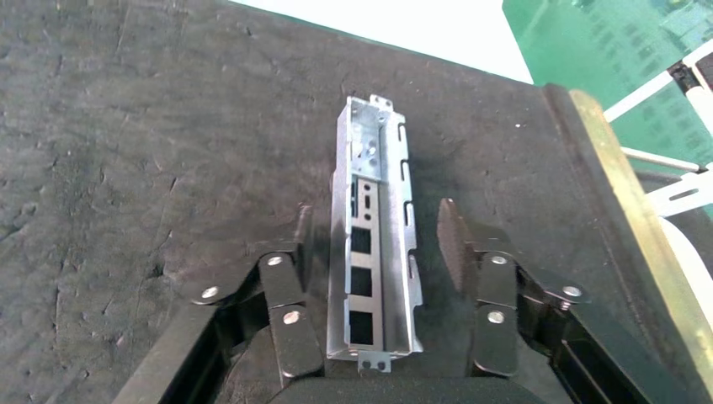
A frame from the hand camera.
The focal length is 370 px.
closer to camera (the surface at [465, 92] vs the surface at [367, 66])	the surface at [367, 66]
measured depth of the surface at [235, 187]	16.1 cm
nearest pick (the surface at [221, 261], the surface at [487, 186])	the surface at [221, 261]
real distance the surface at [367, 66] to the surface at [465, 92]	8.4 cm
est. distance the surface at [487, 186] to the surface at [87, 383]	22.3 cm
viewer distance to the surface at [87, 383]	11.2 cm
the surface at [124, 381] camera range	11.6 cm
